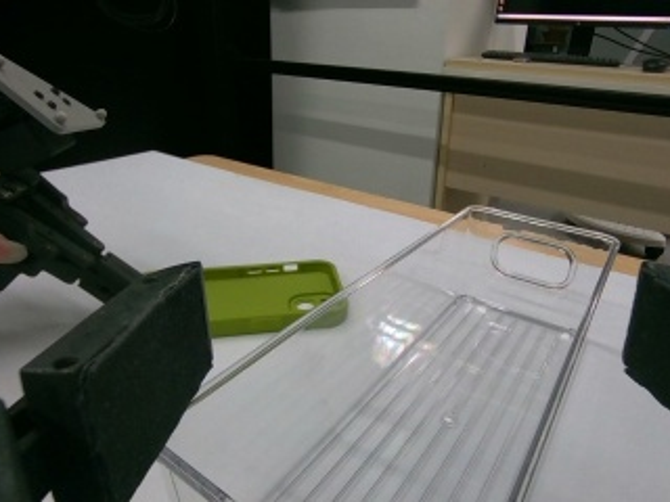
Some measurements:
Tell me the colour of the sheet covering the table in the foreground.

The sheet covering the table is white.

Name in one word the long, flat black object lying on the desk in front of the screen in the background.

Keyboard

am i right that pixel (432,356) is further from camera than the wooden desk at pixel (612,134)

no

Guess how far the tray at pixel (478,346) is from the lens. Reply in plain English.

That's 28.1 cm.

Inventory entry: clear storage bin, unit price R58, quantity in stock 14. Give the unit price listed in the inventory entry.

R58 per unit

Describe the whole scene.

A clear plastic bin with a ribbed base and an oval handle opening sits on a covered table, next to a green phone case. Black gripper jaws reach in from both sides, and more dark equipment is at the left. A desk with a monitor stands in the background.

